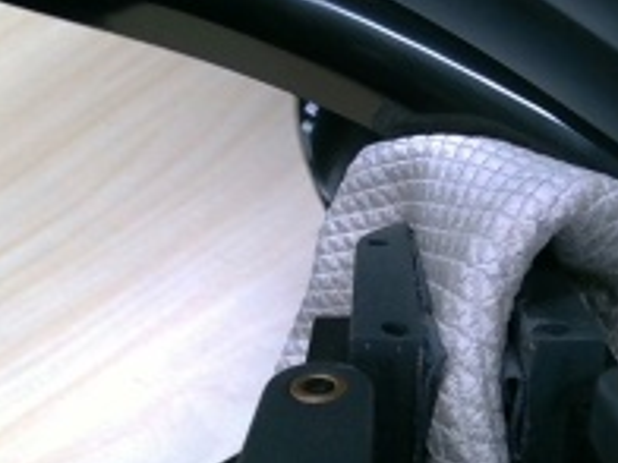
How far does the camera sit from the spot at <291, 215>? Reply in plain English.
The distance from the camera to the spot at <291, 215> is 28.3 centimeters.

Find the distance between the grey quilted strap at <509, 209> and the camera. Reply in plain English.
The estimated depth of the grey quilted strap at <509, 209> from the camera is 8.6 centimeters.

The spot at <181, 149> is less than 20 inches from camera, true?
Yes

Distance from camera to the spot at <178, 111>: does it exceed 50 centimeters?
No

